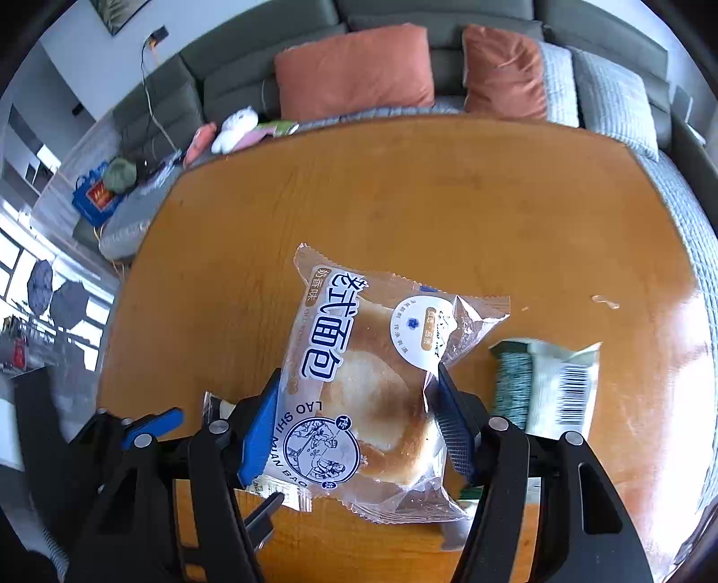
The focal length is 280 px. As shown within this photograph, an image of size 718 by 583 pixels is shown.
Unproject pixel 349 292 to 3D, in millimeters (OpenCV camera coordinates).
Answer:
(-4, -4, 125)

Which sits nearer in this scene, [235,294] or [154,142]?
[235,294]

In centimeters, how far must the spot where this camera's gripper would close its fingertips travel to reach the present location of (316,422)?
3.3

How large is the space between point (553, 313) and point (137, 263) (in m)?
0.515

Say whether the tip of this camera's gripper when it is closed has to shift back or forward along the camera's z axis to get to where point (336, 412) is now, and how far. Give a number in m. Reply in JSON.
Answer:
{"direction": "back", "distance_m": 0.021}

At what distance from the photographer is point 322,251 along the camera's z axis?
238 millimetres

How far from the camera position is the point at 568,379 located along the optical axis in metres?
0.128

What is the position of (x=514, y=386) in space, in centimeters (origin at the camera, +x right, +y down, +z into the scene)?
(9.1, 4.9, 13.7)

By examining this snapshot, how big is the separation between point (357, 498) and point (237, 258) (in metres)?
0.242

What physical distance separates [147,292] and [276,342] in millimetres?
229

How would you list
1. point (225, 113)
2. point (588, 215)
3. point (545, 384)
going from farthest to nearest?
1. point (225, 113)
2. point (588, 215)
3. point (545, 384)

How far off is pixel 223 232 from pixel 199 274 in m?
0.055

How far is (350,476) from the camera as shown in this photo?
101 mm

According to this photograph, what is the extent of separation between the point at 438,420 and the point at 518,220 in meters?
0.192

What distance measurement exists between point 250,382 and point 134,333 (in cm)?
20.6

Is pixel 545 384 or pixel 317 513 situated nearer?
pixel 545 384

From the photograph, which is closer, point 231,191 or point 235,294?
point 235,294

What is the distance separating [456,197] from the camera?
9.08 inches

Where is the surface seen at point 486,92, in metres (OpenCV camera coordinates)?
(0.397, -0.653, 0.599)

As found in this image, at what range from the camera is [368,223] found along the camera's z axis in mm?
240

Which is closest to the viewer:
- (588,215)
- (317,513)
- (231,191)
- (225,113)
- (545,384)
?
(545,384)

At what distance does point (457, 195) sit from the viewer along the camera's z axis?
0.231 meters

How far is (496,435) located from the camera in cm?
7.0

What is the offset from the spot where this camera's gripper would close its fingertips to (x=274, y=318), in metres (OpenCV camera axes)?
(-0.071, -0.023, 0.093)

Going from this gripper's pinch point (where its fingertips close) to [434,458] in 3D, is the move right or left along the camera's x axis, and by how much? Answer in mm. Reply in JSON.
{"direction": "right", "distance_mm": 34}

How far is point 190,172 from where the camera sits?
386 millimetres

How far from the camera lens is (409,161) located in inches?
10.32
